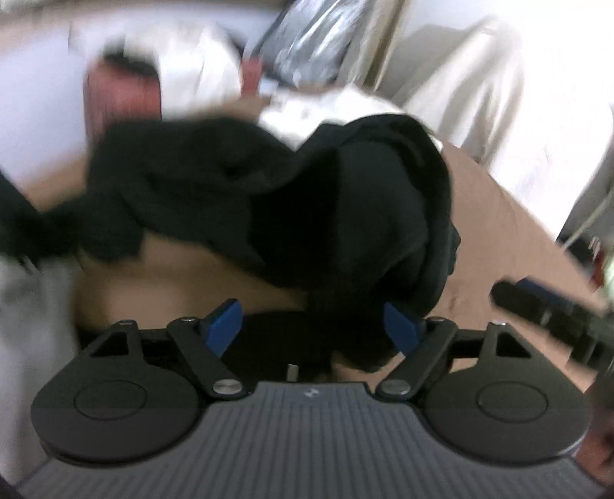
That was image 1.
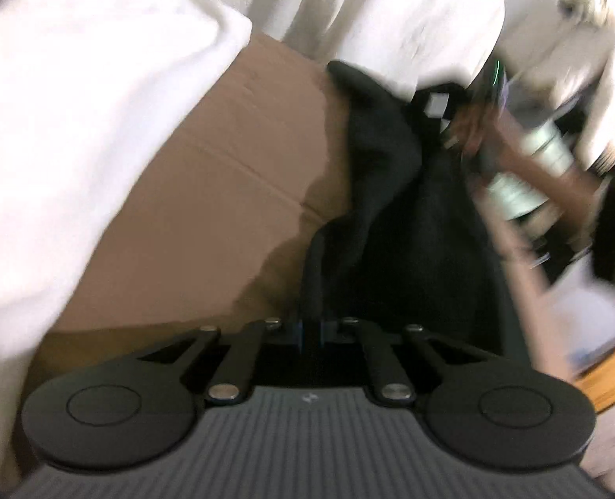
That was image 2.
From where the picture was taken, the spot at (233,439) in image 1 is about 46mm away.
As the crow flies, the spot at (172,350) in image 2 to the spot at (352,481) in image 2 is 70mm.
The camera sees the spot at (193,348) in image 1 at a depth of 82mm.
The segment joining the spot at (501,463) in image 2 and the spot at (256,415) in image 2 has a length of 55mm.
